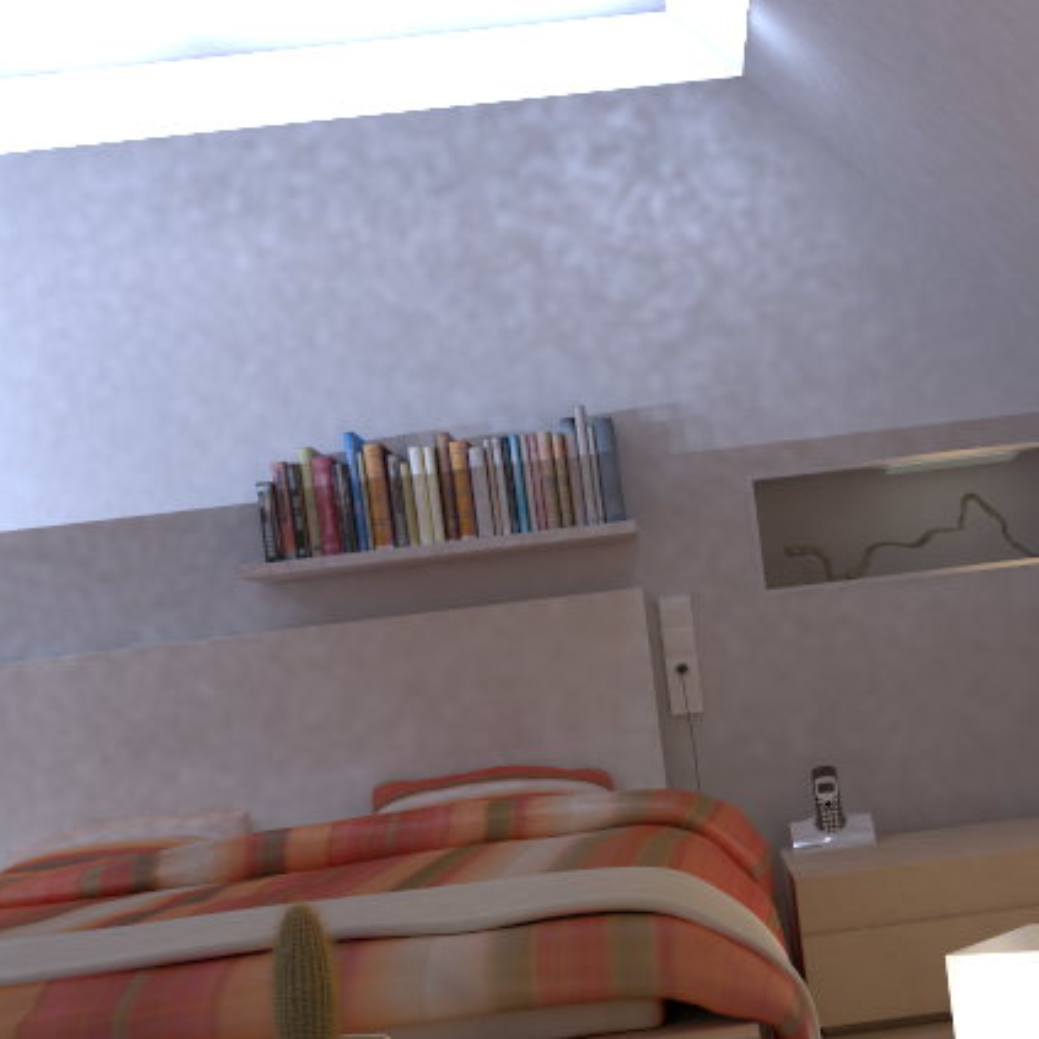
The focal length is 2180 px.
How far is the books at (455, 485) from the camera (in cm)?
516.5
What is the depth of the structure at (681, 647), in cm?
531.2
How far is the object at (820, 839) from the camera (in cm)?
512.8
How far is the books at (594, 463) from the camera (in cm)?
518.9
